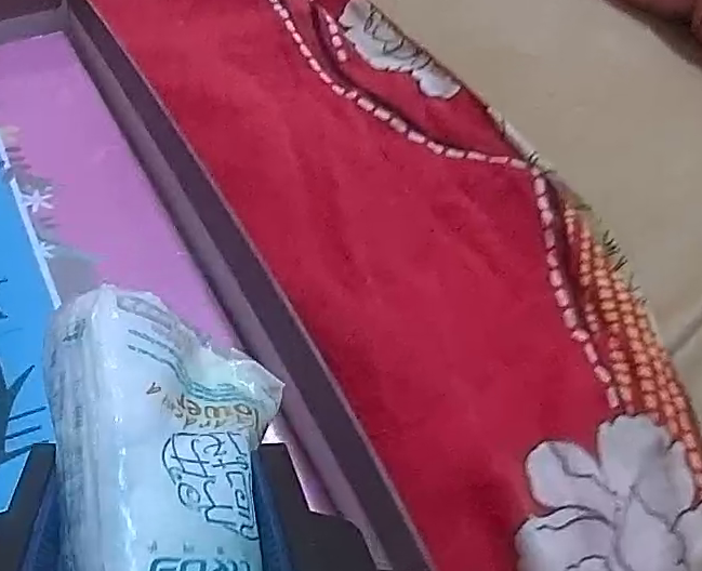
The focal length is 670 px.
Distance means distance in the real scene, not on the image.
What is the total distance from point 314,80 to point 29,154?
13.0 cm

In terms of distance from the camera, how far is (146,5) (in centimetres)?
30.9

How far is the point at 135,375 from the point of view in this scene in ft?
0.360

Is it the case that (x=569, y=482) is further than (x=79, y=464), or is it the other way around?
(x=569, y=482)

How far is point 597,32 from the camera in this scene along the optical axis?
0.409 meters

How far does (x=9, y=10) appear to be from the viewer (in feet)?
0.884

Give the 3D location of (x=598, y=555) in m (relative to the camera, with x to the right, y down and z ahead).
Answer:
(0.078, 0.077, 0.179)

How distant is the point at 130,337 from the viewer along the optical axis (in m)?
0.114

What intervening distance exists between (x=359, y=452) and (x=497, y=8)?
340 mm

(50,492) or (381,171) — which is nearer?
(50,492)

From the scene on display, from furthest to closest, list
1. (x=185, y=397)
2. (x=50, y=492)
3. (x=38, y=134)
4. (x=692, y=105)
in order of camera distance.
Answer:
(x=692, y=105) > (x=38, y=134) > (x=185, y=397) > (x=50, y=492)

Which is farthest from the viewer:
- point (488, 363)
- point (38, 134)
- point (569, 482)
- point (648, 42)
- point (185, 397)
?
point (648, 42)

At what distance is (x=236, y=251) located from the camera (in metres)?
0.195

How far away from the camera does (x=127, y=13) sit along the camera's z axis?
30.1cm

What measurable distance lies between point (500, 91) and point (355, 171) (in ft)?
0.416

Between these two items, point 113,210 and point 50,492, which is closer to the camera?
point 50,492

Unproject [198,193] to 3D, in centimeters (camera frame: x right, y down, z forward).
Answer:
(-4.8, -3.0, 20.9)

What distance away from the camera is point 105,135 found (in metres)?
0.247

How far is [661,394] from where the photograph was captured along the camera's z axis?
0.703 feet

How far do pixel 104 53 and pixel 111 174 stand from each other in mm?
63

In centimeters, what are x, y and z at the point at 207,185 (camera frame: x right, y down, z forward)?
(-4.4, -3.1, 20.2)

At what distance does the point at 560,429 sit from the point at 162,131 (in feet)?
0.547

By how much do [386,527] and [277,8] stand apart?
0.257 metres
